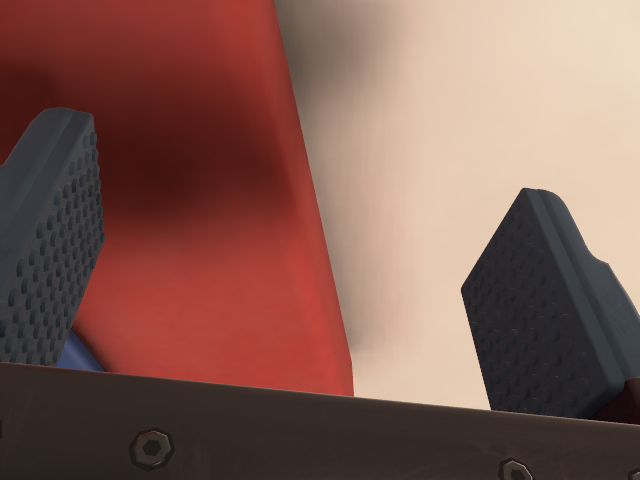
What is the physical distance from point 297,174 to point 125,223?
0.05 meters

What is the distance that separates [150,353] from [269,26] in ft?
0.42

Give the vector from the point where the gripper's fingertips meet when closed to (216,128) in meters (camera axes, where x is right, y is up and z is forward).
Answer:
(-0.022, 0.022, 0.005)

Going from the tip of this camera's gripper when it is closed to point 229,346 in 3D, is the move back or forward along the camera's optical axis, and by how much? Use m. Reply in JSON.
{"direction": "forward", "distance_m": 0.073}

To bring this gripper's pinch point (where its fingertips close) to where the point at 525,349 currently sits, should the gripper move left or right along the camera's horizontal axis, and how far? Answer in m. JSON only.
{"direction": "right", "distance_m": 0.047}

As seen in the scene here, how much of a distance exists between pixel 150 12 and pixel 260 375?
0.479 feet

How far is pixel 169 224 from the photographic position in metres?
0.16

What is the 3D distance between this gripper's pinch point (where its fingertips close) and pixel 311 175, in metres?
0.08

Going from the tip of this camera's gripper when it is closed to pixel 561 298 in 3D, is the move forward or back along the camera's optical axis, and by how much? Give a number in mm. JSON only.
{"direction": "back", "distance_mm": 26}

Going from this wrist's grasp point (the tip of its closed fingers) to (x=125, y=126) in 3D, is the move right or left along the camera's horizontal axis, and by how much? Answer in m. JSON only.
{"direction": "left", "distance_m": 0.045}

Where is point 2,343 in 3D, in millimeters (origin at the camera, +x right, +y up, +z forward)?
(-47, -15, 81)

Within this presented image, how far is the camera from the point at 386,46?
0.605ft

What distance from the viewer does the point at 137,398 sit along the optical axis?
63 mm

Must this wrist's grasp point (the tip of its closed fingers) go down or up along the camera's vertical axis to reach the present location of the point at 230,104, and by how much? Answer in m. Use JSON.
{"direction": "up", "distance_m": 0.027}

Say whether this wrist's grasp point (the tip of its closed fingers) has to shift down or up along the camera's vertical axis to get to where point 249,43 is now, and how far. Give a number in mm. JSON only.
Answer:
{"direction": "up", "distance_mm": 39}

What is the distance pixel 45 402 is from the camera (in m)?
0.06

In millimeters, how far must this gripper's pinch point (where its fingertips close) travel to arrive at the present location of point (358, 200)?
104

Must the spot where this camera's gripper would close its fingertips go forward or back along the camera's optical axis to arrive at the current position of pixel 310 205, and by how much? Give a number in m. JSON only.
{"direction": "forward", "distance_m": 0.065}

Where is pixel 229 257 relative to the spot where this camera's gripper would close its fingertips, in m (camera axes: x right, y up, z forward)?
(-0.025, -0.012, 0.038)

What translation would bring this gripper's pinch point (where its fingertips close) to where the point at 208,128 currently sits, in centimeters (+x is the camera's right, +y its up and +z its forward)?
(-2.4, 2.2, 0.5)
